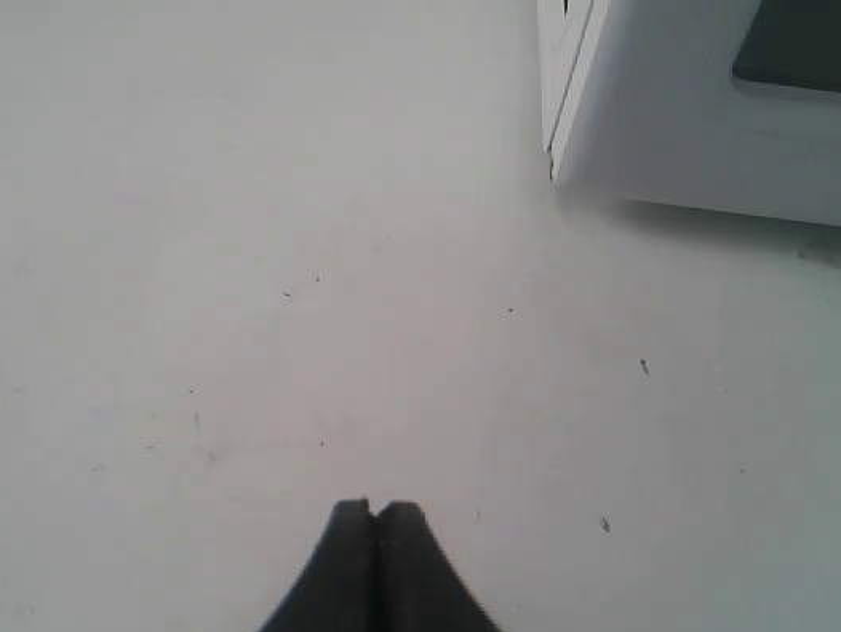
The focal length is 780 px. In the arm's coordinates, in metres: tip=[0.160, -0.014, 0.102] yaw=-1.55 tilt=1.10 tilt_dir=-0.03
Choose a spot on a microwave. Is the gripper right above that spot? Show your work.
Microwave: at (689, 130)
Going straight down, the gripper lands: below the image
Error right in the image ≈ 0.127 m
Error up in the image ≈ 0.210 m
Image right, in the arm's axes = (cos(yaw), sin(yaw)) = (cos(-1.55), sin(-1.55)) = (0.021, -1.000)
Image up, in the arm's axes = (-sin(yaw), cos(yaw)) = (1.000, 0.021)
Move = error right × image right + error up × image up = 0.127 × (0.021, -1.000) + 0.210 × (1.000, 0.021) = (0.213, -0.123) m
Target = tip + move = (0.160, -0.014) + (0.213, -0.123) = (0.373, -0.137) m
Distance to move = √(0.213² + (-0.123)²) = 0.246 m
Lined up (within 0.02 m)? 0.246 ≥ 0.02, so no
